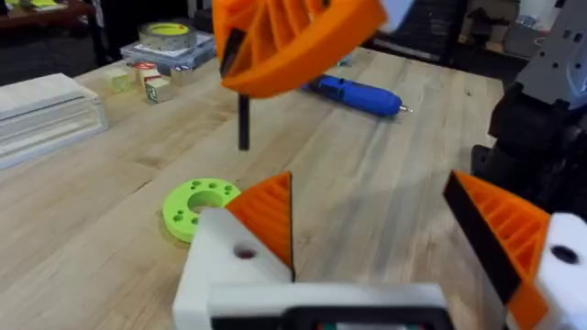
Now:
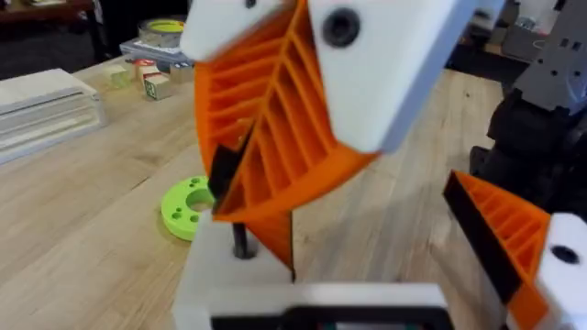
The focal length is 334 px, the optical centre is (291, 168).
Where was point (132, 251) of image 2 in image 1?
[134, 254]
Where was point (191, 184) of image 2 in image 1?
[192, 187]
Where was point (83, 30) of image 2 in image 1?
[85, 34]
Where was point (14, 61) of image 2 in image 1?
[16, 66]
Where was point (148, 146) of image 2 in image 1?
[149, 149]
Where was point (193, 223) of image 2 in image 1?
[194, 225]
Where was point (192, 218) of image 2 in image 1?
[193, 220]
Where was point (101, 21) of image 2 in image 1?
[102, 25]
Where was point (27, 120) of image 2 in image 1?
[30, 125]
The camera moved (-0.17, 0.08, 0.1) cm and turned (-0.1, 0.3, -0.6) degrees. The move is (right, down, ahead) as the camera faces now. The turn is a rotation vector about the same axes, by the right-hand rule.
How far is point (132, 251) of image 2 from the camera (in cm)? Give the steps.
Same point in image 1: (134, 254)
Lens distortion: small
Without the rotation = (134, 254) rotated by (0.1, -0.3, 0.6) degrees = (131, 252)
Disparity in x = 131 − 132 = -1 px, too small to triangulate
Depth by eye ≈ 32.9 cm
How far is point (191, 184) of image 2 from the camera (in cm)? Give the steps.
Same point in image 1: (192, 187)
Lens distortion: small
Without the rotation = (192, 187) rotated by (0.1, -0.3, 0.6) degrees = (190, 185)
Disparity in x = 190 − 191 = -1 px, too small to triangulate
Depth by eye ≈ 38.6 cm
